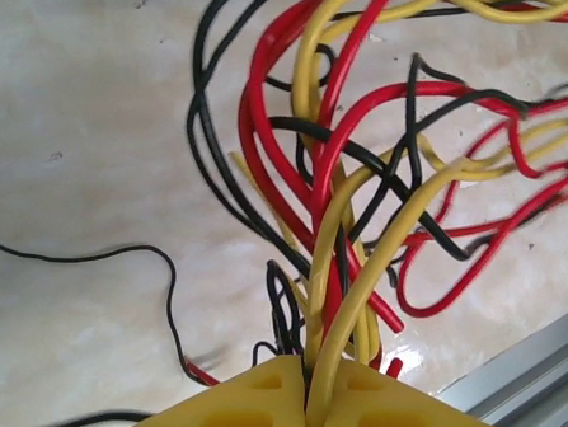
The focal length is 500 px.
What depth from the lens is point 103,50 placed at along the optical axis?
22.8 centimetres

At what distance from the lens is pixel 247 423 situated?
74 millimetres

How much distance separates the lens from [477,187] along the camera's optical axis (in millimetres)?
290

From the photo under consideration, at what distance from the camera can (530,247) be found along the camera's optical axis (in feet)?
0.978

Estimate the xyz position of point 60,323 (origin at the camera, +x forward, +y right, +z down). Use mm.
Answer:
(208, -91, 45)

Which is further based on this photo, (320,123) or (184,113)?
(184,113)

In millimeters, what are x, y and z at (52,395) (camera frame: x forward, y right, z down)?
(204, -92, 72)

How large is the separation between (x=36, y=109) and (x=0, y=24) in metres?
0.039

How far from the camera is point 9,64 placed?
214 mm

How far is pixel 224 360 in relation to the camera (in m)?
0.228

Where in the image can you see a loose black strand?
(104, 257)

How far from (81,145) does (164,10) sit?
3.03 inches

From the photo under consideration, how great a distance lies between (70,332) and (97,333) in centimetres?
1.0

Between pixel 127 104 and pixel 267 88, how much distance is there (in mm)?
68

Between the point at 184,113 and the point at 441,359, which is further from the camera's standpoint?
the point at 441,359

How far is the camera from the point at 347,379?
8.2 cm

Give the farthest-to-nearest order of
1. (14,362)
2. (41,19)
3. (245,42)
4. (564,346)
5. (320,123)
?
1. (564,346)
2. (245,42)
3. (41,19)
4. (14,362)
5. (320,123)

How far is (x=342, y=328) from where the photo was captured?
0.073 metres
